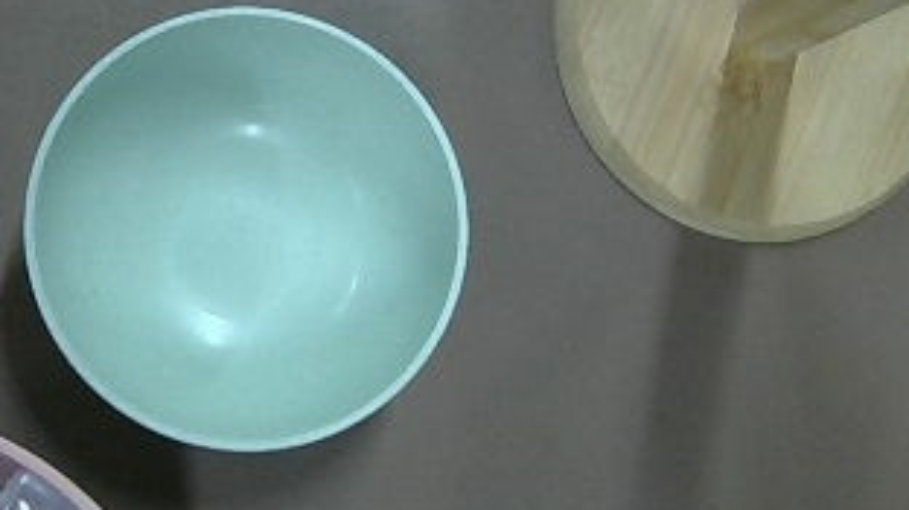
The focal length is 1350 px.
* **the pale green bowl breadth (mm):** 134
